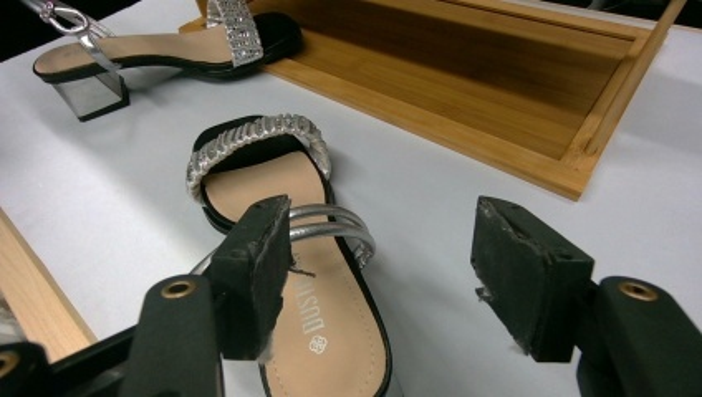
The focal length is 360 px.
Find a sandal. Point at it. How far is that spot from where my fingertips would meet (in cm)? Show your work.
Where the fingertips would meet: at (378, 219), depth ≈ 11.2 cm
Sandal: at (222, 53), depth ≈ 35.8 cm
Ahead = object depth − fingertip depth = 35.8 − 11.2 = 24.6 cm
Right of the fingertips ≈ -13.6 cm
Down from the fingertips ≈ -15.1 cm
Total distance = √(ahead² + right² + down²) = √(24.6² + (-13.6)² + (-15.1)²) = 31.9 cm
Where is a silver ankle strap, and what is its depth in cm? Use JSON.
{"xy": [86, 28], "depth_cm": 33.6}
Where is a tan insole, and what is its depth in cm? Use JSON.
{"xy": [328, 359], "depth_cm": 14.0}
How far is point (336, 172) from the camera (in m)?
0.27
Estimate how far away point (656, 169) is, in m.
0.24
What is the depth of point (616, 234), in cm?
21.7
